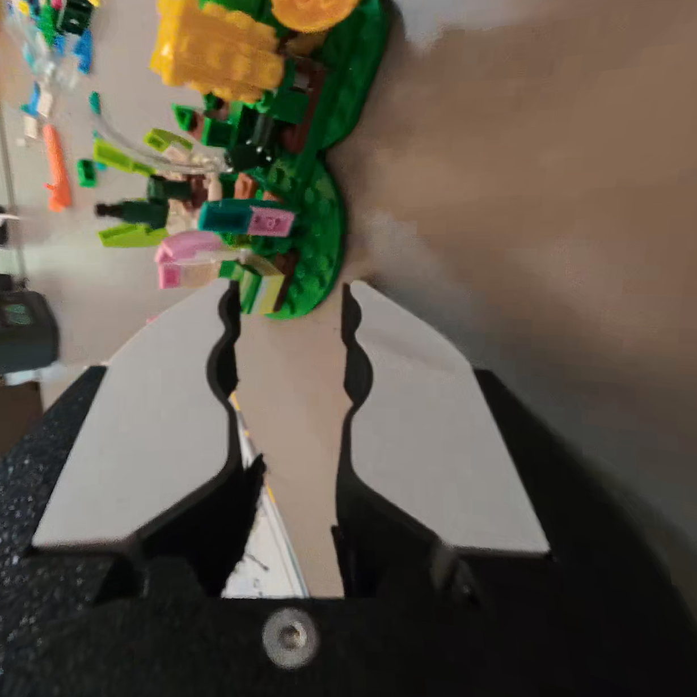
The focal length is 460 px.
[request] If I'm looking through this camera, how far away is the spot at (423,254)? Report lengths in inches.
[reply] Looks like 5.1 inches.
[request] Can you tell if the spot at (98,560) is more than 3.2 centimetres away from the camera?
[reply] yes
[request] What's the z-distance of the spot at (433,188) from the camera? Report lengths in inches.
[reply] Close to 4.9 inches.
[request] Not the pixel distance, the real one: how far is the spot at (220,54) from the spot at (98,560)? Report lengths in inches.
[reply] The distance is about 4.0 inches.
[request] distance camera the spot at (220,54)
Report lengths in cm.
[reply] Estimated at 9.6 centimetres.
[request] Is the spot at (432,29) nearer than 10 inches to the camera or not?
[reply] yes
